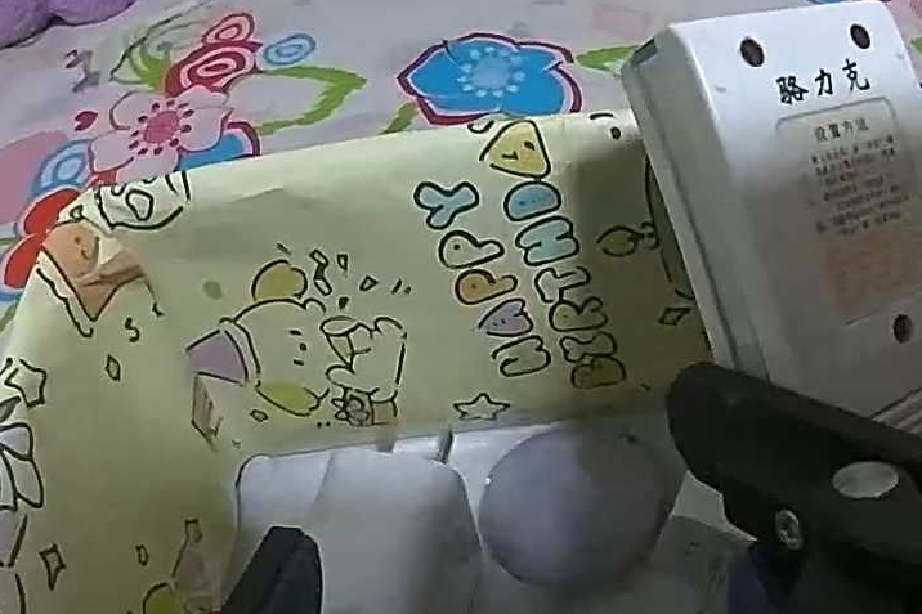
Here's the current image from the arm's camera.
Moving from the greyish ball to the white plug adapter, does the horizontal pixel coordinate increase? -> no
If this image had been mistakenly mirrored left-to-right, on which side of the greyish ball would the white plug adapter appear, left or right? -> right
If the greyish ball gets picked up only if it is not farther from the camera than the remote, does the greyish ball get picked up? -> no
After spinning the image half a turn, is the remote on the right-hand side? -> no
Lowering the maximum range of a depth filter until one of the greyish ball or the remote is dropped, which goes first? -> the greyish ball
